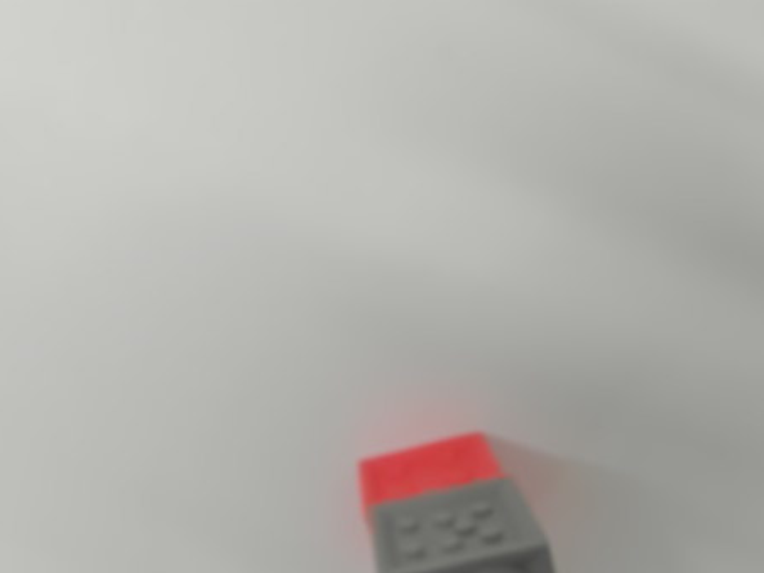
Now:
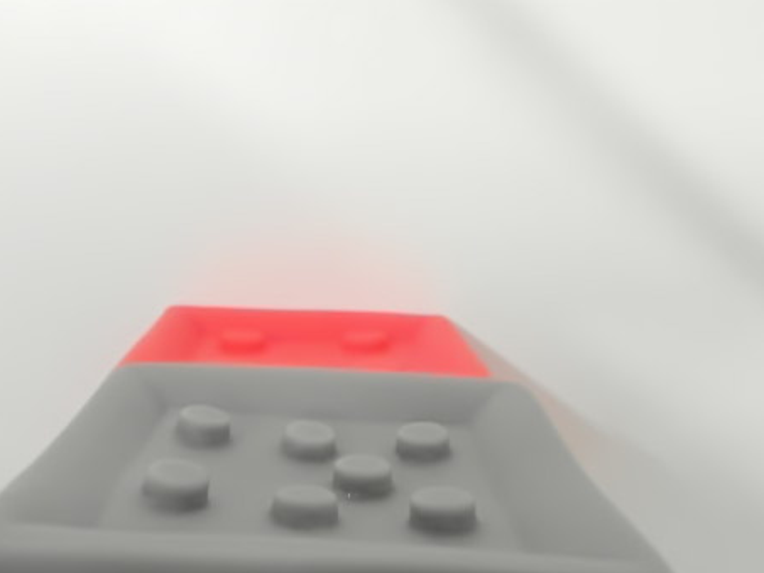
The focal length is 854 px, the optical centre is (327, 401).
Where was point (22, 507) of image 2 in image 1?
[381, 562]
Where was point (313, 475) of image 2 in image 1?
[449, 531]
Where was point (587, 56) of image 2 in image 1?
[505, 314]
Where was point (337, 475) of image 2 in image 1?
[456, 530]
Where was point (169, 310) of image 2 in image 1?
[360, 463]
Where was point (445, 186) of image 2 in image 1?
[461, 379]
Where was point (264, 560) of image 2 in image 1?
[446, 559]
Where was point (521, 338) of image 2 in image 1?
[514, 430]
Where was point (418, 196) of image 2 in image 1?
[451, 387]
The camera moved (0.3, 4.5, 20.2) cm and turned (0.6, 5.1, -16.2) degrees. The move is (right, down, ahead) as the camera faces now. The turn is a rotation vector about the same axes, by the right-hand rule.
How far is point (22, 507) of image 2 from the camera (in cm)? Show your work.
Match in image 1: (381, 562)
Lens distortion: small
With the camera's turn undone = (381, 562) rotated by (-0.6, -5.1, 16.2) degrees = (258, 569)
Parallax in x = 258 - 22 = 236 px
Pixels from centre = 258 - 327 = -69 px
Depth = (focal length × move right - pixels from centre × move ahead) / parallax = (854 × 0.3 - (-69) × 20.2) / 236 = (256.2 - (-1393.8)) / 236 = 1650 / 236 = 7.0 cm
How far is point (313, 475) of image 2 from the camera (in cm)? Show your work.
Match in image 1: (449, 531)
Lens distortion: small
With the camera's turn undone = (449, 531) rotated by (-0.6, -5.1, 16.2) degrees = (331, 557)
Parallax in y = 557 - 475 = 82 px
Pixels from centre = 557 - 401 = 156 px
Depth = (focal length × move down - pixels from centre × move ahead) / parallax = (854 × 4.5 - 156 × 20.2) / 82 = (3843 - 3151.2) / 82 = 691.8 / 82 = 8.4 cm
